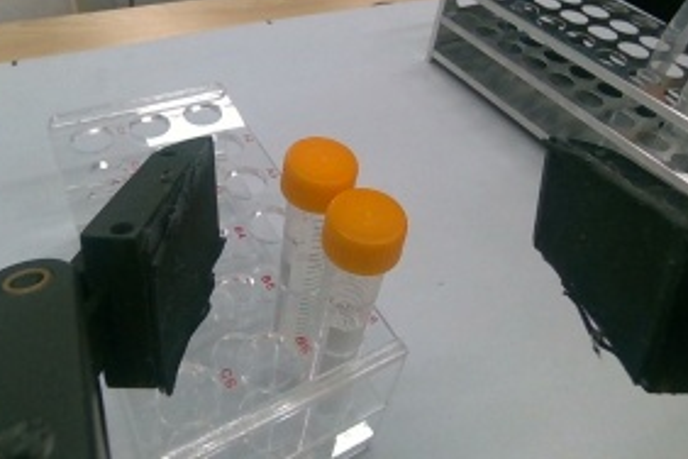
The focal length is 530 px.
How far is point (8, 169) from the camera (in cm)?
29.6
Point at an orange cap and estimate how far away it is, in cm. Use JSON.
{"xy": [364, 218], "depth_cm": 13.1}
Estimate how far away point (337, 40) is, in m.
0.445
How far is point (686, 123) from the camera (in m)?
0.275
